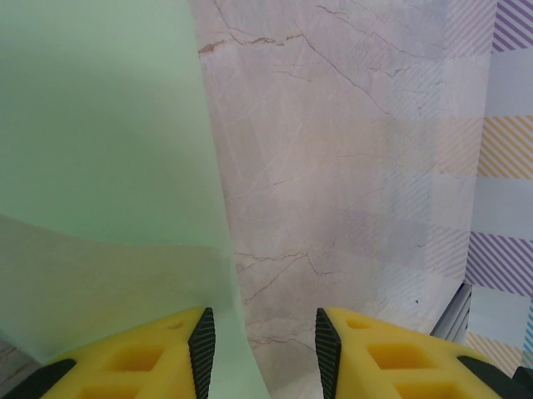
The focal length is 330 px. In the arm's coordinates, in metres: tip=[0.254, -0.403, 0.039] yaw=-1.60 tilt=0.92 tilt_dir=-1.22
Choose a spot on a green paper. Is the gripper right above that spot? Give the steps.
Green paper: pixel (115, 243)
Where the gripper would land: (218, 304)
Error right in the picture ≈ -0.031 m
Error up in the picture ≈ 0.028 m
Picture right, in the arm's axes = (cos(yaw), sin(yaw)) = (cos(-1.60), sin(-1.60)) = (-0.029, -1.000)
Picture up, in the arm's axes = (-sin(yaw), cos(yaw)) = (1.000, -0.029)
Move = error right · picture right + error up · picture up = -0.031 · (-0.029, -1.000) + 0.028 · (1.000, -0.029) = (0.029, 0.030) m
Goal = tip + move = (0.254, -0.403) + (0.029, 0.030) = (0.283, -0.373) m
Length of the move = √(0.029² + 0.030²) = 0.042 m
Lined up (within 0.02 m)? 0.042 ≥ 0.02, so no
